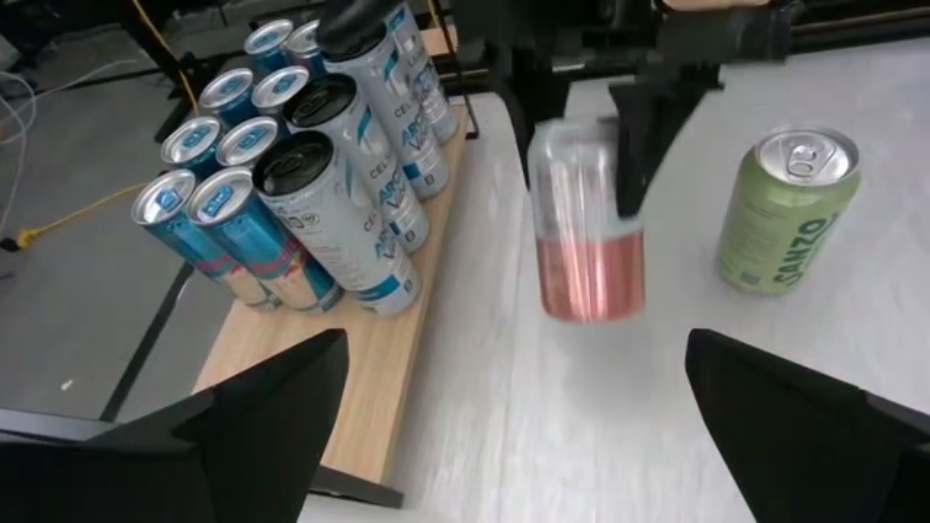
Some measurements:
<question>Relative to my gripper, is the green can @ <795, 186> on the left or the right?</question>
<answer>right</answer>
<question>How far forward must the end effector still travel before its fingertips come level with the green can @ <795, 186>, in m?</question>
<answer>0.178 m</answer>
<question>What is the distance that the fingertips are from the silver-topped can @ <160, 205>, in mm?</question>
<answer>326 mm</answer>
